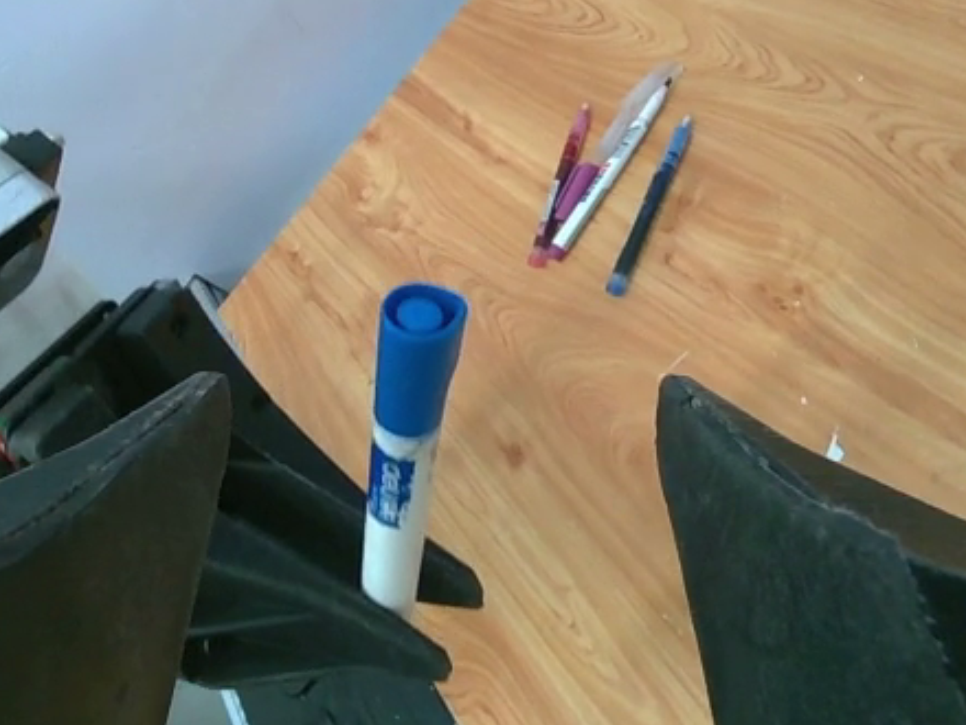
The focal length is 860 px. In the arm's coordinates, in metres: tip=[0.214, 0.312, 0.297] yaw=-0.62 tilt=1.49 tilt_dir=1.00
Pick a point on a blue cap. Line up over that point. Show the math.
Blue cap: at (422, 317)
Going straight down, the gripper lands at: (846, 661)
Error right in the image ~ -0.001 m
Error up in the image ~ 0.017 m
Image right, in the arm's axes = (cos(yaw), sin(yaw)) = (cos(-0.62), sin(-0.62)) = (0.814, -0.581)
Image up, in the arm's axes = (-sin(yaw), cos(yaw)) = (0.581, 0.814)
Move = error right * image right + error up * image up = -0.001 * (0.814, -0.581) + 0.017 * (0.581, 0.814) = (0.009, 0.014) m
Target = tip + move = (0.214, 0.312) + (0.009, 0.014) = (0.223, 0.326) m
Distance to move = sqrt(0.009**2 + 0.014**2) = 0.017 m
Lined up already (within 0.02 m)? 0.017 < 0.02, so yes
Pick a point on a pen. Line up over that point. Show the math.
Pen: at (666, 170)
Going straight down, the gripper lands at: (846, 661)
Error right in the image ~ -0.031 m
Error up in the image ~ 0.272 m
Image right, in the arm's axes = (cos(yaw), sin(yaw)) = (cos(-0.62), sin(-0.62)) = (0.814, -0.581)
Image up, in the arm's axes = (-sin(yaw), cos(yaw)) = (0.581, 0.814)
Move = error right * image right + error up * image up = -0.031 * (0.814, -0.581) + 0.272 * (0.581, 0.814) = (0.133, 0.239) m
Target = tip + move = (0.214, 0.312) + (0.133, 0.239) = (0.347, 0.551) m
Distance to move = sqrt(0.133**2 + 0.239**2) = 0.274 m
Lined up already (within 0.02 m)? 0.274 >= 0.02, so no
